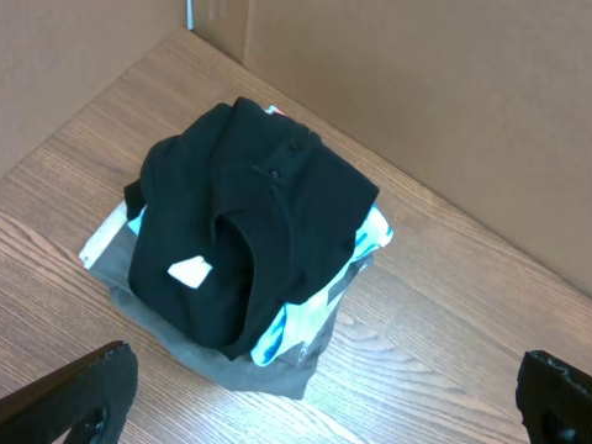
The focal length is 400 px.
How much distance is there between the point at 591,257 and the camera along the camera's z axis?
574 millimetres

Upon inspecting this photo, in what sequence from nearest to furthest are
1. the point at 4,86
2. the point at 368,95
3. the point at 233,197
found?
the point at 233,197 → the point at 4,86 → the point at 368,95

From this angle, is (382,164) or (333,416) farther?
(382,164)

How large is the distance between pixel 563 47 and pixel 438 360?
41.2 centimetres

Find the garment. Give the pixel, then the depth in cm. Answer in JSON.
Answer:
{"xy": [267, 209], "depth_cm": 35.1}

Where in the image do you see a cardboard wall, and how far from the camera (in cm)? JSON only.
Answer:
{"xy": [487, 111], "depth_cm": 47.3}

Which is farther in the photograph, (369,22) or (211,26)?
(211,26)

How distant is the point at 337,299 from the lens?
19.62 inches

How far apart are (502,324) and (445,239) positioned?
0.15 m

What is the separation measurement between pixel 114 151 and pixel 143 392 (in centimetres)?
31.3

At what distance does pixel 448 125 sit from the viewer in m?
0.52

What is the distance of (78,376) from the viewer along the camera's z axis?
78 mm

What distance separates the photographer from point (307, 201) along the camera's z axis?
1.242 feet

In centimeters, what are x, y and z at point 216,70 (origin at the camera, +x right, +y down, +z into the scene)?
(-12.4, -23.8, 64.4)

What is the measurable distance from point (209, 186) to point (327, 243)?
12.4 centimetres

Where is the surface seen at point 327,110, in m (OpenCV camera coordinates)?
(0.050, -0.175, 0.627)

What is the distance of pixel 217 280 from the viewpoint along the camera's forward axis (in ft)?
1.20

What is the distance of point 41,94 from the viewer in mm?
496

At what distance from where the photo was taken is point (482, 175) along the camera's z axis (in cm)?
55.9
